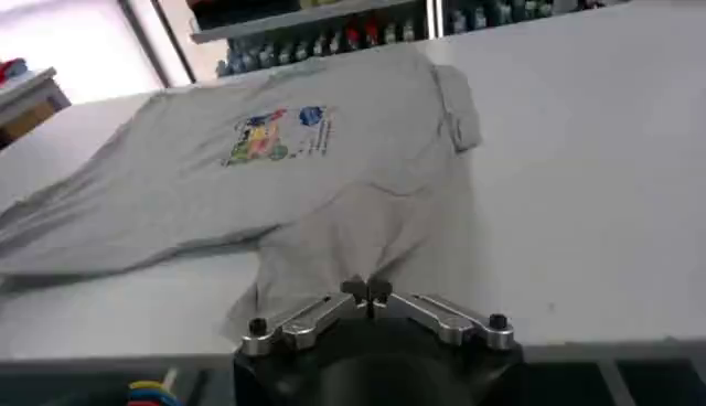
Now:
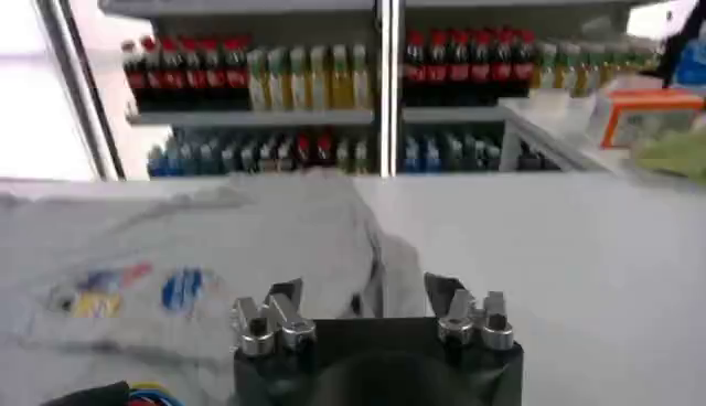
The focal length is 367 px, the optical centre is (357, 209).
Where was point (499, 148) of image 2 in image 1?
[550, 5]
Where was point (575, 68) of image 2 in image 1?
out of view
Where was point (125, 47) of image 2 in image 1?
out of view
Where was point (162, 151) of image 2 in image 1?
[225, 63]
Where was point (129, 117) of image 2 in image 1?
[193, 35]
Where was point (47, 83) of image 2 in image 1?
[110, 18]
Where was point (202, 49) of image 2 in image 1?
out of view
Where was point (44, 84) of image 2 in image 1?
[107, 20]
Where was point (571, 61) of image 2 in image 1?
out of view
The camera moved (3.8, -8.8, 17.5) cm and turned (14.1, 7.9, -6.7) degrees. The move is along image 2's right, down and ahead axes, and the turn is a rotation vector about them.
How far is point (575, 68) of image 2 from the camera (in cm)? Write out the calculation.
Match in image 1: out of view, so can't triangulate
Depth by eye ≈ 118.2 cm
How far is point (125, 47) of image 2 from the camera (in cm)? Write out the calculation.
Match in image 1: out of view, so can't triangulate
Depth by eye ≈ 123.9 cm
